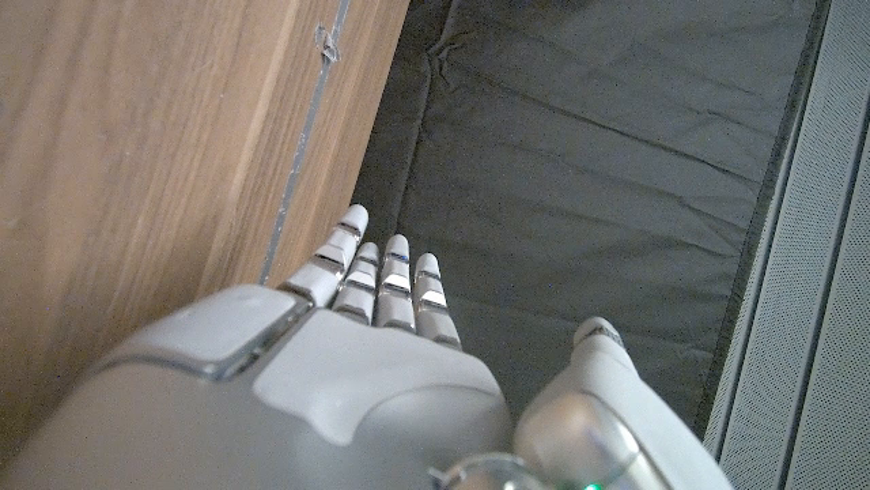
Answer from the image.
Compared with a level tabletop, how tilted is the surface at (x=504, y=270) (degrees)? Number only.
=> 88
